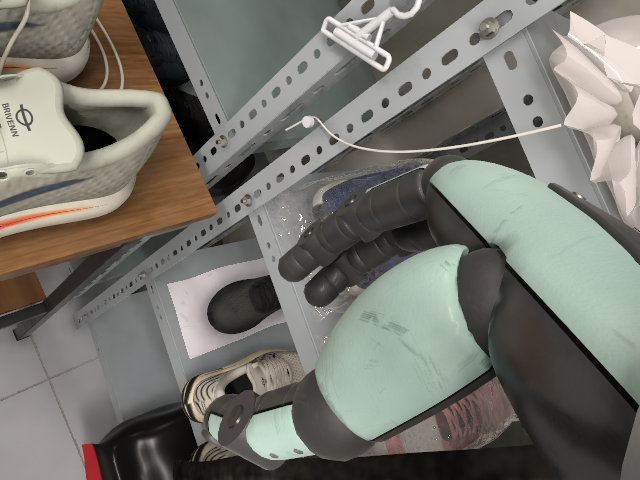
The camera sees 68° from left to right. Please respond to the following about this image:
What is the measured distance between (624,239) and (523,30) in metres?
0.358

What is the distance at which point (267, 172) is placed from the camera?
595mm

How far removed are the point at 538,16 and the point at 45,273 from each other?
122.2cm

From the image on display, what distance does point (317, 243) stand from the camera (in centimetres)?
16.2

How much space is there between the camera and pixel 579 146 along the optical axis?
354 millimetres

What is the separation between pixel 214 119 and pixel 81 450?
915 mm

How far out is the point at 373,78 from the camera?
0.896 meters

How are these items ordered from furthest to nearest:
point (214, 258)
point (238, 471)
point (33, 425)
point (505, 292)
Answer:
point (33, 425) → point (214, 258) → point (238, 471) → point (505, 292)

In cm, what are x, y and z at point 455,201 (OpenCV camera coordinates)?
(2.7, -0.8, 9.6)

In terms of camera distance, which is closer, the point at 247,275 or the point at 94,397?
the point at 247,275

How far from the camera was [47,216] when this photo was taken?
1.313 feet

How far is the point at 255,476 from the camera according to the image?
0.566 m

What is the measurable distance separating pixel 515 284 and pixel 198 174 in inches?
20.35

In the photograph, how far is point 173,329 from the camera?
2.814 ft

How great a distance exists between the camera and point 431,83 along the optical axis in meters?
0.423

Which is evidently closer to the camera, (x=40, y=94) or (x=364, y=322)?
(x=364, y=322)

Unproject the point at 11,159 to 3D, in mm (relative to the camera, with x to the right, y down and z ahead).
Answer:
(-211, -55, 324)

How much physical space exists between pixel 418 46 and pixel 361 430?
90.8 cm

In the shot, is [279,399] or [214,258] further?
[214,258]

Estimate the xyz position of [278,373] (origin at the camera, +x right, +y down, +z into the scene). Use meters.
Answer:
(-0.075, 0.240, 0.854)

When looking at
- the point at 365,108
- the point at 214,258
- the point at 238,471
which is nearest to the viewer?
the point at 365,108

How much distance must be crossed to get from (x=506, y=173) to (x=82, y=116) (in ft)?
1.380

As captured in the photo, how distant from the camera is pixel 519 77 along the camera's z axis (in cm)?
37.4
